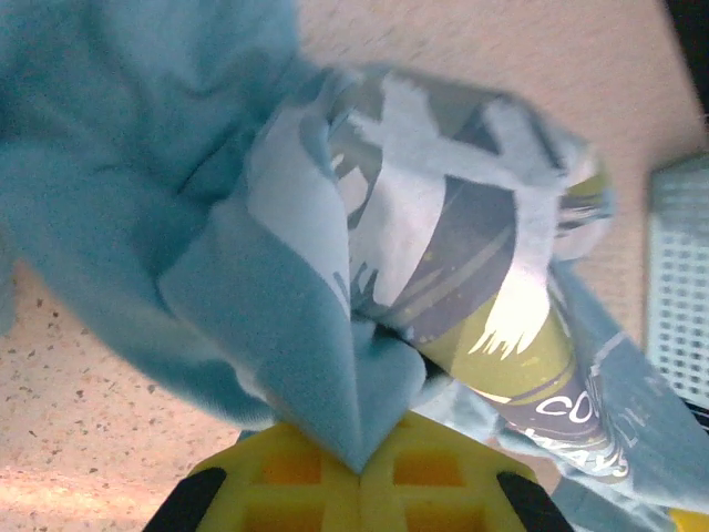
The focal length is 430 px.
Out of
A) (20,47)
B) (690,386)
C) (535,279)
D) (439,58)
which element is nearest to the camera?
(535,279)

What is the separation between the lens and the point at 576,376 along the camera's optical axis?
138 millimetres

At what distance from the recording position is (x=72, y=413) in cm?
17.7

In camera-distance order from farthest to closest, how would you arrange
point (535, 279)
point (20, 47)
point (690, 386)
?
point (690, 386) > point (20, 47) > point (535, 279)

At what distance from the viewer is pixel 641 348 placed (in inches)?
20.94

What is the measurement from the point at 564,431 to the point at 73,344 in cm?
19.2

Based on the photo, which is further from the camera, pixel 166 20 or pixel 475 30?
pixel 475 30

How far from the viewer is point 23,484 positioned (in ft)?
0.560

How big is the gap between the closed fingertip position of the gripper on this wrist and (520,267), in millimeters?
64

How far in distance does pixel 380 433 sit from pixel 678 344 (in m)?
0.566

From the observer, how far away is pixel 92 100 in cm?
16.7

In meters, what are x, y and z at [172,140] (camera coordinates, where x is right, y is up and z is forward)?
(-0.079, 0.055, 0.187)

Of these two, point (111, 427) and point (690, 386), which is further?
point (690, 386)

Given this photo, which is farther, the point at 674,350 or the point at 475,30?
the point at 674,350

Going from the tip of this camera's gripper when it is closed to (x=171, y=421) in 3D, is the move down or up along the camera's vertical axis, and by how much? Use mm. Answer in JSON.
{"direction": "down", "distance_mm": 39}

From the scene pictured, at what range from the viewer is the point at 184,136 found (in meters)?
0.190

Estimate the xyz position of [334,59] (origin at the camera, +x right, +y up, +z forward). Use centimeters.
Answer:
(-1.1, 11.0, 22.9)

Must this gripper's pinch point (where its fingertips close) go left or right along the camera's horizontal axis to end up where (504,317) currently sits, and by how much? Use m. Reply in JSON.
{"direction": "right", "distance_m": 0.043}

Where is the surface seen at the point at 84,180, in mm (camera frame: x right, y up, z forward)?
(-103, 33, 163)

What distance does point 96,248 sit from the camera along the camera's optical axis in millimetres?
157

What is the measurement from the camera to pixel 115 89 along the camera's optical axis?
17.1 centimetres

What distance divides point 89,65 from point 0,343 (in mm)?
111

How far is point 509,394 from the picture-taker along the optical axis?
0.139m

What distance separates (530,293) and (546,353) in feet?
0.070

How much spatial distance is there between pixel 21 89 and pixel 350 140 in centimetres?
12.8

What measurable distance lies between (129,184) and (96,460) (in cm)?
12.0

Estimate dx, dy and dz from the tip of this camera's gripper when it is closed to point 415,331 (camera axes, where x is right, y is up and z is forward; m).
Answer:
(0.017, 0.015, 0.033)
